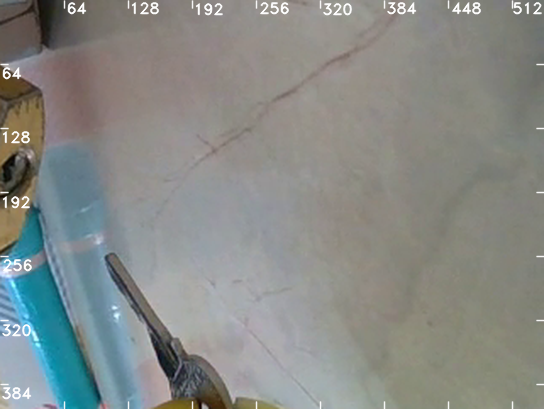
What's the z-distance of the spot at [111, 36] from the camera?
0.156m
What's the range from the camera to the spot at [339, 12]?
0.074m
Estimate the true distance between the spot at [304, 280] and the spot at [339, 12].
0.047m
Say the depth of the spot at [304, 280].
0.107m
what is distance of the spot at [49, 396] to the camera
0.698m
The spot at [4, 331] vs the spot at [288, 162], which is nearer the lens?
the spot at [288, 162]
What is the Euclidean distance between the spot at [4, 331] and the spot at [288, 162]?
0.656m
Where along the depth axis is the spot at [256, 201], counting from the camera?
0.113m
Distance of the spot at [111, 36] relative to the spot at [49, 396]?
0.628m
